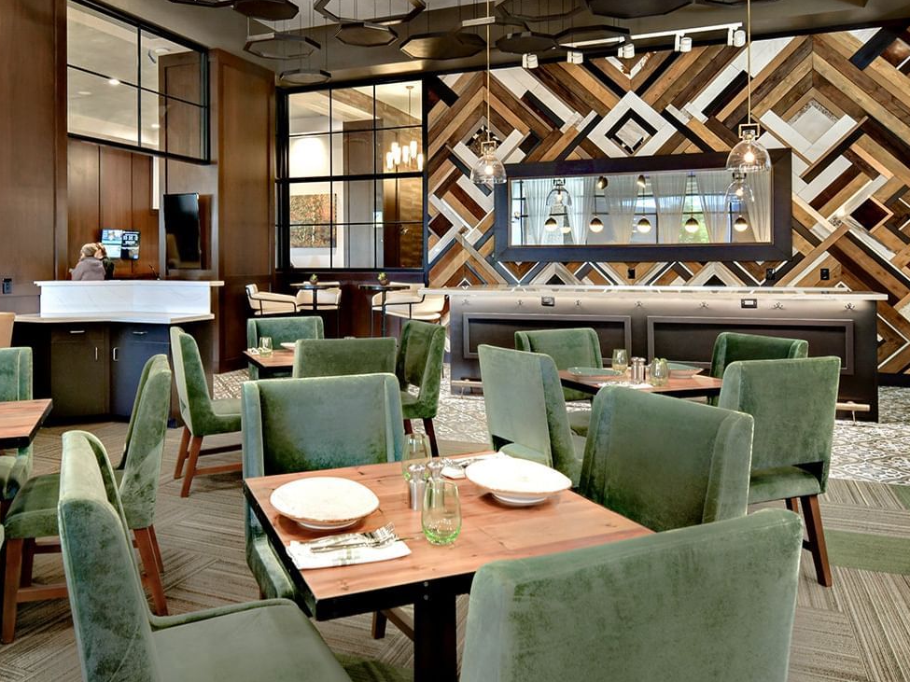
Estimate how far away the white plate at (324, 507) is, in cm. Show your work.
Endpoints: (270, 503), (379, 503)
Actual span ≈ 26.7 cm
Apparent span = 379 - 270 = 109 px
Focal length ≈ 730 px
Depth = focal length · actual span / apparent span = 730 · 26.7 / 109 = 178.8 cm
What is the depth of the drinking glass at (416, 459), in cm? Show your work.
Endpoints: (405, 434), (409, 480)
Actual span ≈ 12.7 cm
Apparent span = √((409 - 405)² + (480 - 434)²) = 46 px
Depth = focal length · actual span / apparent span = 730 · 12.7 / 46 = 201.5 cm
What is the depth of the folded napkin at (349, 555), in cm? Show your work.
Endpoints: (289, 556), (411, 554)
Actual span ≈ 25.1 cm
Apparent span = √((411 - 289)² + (556 - 554)²) = 122 px
Depth = focal length · actual span / apparent span = 730 · 25.1 / 122 = 150.2 cm
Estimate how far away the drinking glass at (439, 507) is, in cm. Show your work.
Endpoints: (440, 477), (440, 546)
Actual span ≈ 15.2 cm
Apparent span = 546 - 477 = 69 px
Depth = focal length · actual span / apparent span = 730 · 15.2 / 69 = 160.8 cm
